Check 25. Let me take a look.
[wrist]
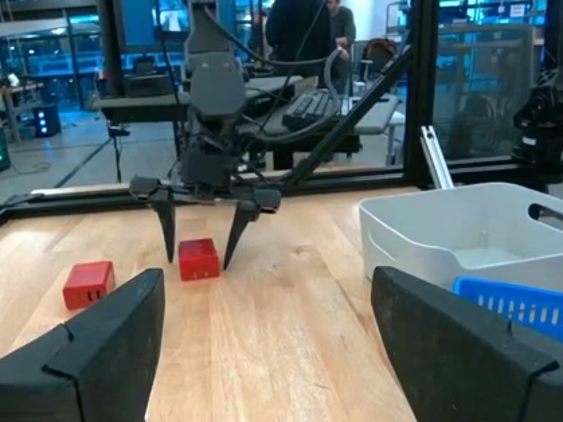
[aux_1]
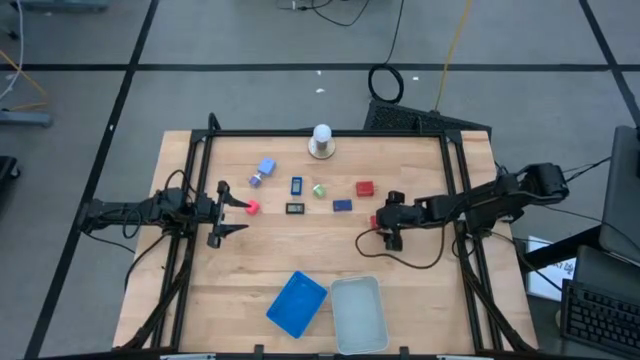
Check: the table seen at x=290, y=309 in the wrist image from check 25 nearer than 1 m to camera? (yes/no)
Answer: Yes.
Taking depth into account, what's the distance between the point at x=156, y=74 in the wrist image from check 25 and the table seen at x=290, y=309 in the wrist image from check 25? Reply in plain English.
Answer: Around 0.958 m.
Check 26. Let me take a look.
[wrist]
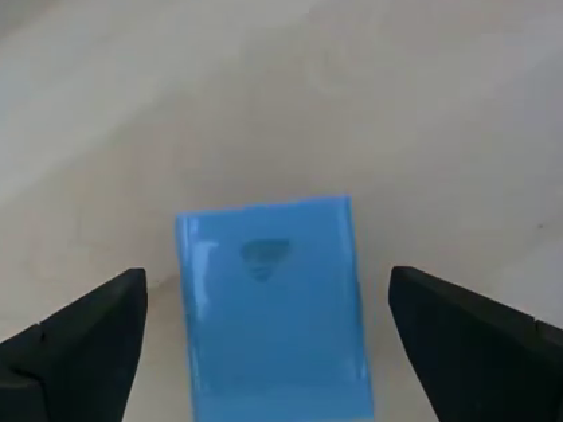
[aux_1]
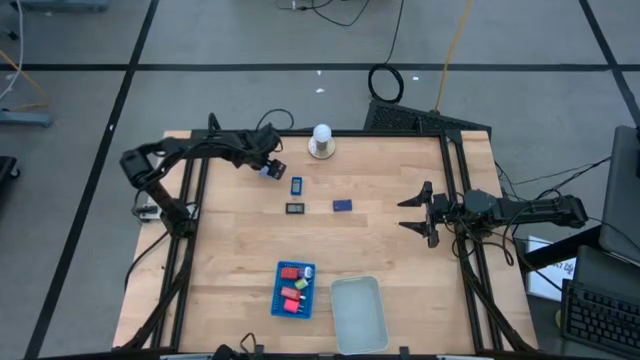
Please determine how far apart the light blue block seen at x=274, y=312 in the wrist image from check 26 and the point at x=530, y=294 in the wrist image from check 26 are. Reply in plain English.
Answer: I get 0.081 m.
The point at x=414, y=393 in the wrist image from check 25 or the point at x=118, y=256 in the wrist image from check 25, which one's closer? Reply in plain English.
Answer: The point at x=414, y=393 in the wrist image from check 25 is closer to the camera.
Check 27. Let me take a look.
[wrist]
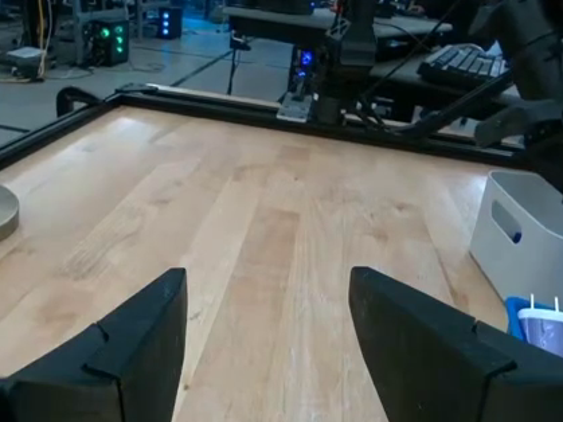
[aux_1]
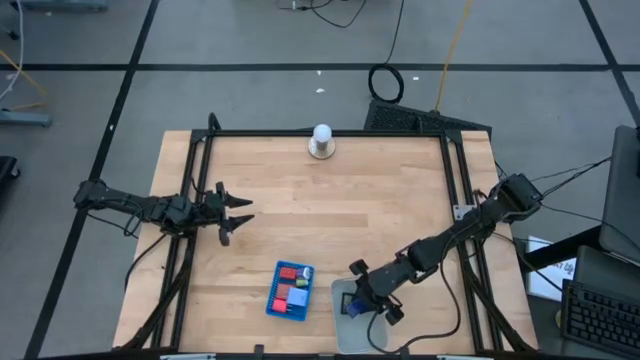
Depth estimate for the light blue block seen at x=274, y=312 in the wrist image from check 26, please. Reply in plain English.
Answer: The light blue block seen at x=274, y=312 in the wrist image from check 26 sits about 0.108 m away.
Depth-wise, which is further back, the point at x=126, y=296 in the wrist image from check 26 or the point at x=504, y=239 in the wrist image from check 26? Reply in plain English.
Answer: It would be the point at x=504, y=239 in the wrist image from check 26.
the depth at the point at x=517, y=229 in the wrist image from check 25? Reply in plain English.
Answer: Maybe 0.529 m.
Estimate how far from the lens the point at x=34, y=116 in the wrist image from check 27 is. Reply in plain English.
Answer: Depth: 3.095 m.
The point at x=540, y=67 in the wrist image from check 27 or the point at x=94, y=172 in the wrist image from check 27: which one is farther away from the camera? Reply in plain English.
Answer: The point at x=94, y=172 in the wrist image from check 27, it's more distant.
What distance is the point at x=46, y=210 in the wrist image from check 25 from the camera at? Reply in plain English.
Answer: 0.717 m, roughly.
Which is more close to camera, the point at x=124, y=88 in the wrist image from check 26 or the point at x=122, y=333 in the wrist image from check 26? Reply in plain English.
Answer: That's the point at x=122, y=333 in the wrist image from check 26.
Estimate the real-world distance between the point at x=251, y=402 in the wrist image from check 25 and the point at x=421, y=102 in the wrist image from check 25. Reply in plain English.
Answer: I get 0.599 m.
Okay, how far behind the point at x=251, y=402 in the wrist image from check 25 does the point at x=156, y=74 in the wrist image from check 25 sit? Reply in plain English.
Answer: The point at x=156, y=74 in the wrist image from check 25 is farther by 0.861 m.
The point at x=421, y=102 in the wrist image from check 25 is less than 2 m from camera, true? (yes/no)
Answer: Yes.
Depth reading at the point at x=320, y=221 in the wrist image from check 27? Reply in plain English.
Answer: About 0.485 m.
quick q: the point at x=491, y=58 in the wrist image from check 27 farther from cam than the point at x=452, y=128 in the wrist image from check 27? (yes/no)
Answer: Yes.
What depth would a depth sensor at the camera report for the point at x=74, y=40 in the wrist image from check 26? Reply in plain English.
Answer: That's 0.131 m.
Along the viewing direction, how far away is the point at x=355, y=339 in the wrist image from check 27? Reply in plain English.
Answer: It's 0.332 m away.
